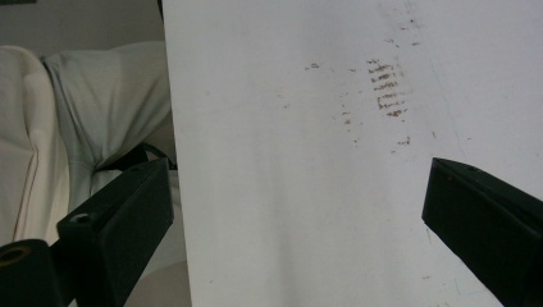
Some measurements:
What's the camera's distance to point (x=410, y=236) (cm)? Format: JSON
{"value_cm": 27.5}
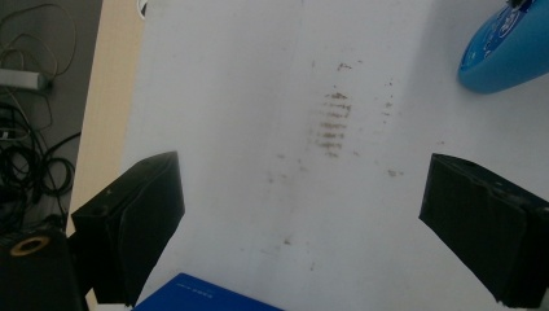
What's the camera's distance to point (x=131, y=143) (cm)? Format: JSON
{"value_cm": 37.4}
